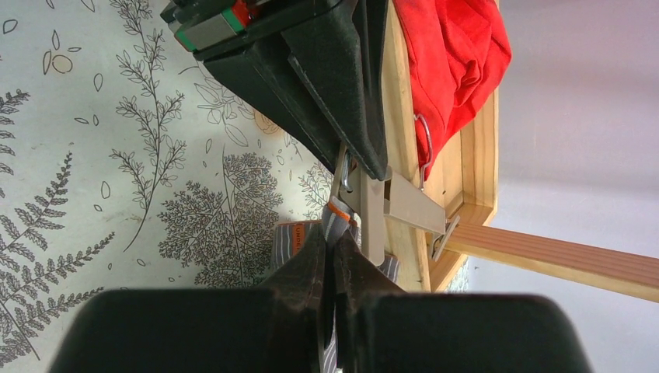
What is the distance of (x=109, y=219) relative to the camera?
16.9 cm

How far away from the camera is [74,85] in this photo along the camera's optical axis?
0.15 metres

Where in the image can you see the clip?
[373,209]

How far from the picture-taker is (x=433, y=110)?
11.91 inches

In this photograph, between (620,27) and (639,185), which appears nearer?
(620,27)

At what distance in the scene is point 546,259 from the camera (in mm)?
346

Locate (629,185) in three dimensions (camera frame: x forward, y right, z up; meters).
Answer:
(0.431, 0.383, 0.007)

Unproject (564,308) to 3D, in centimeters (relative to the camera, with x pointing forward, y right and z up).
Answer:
(54.7, 38.0, -19.4)

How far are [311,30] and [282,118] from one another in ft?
0.15

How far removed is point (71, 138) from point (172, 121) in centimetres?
4.8

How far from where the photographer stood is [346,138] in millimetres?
134

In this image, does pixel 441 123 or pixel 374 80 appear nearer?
pixel 374 80

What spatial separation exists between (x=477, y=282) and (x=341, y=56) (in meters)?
0.64

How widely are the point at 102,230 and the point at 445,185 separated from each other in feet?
1.31

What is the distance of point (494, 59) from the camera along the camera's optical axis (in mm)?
380

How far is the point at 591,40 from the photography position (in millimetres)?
387

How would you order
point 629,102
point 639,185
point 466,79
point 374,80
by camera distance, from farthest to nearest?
point 639,185
point 629,102
point 466,79
point 374,80

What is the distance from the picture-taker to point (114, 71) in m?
0.16
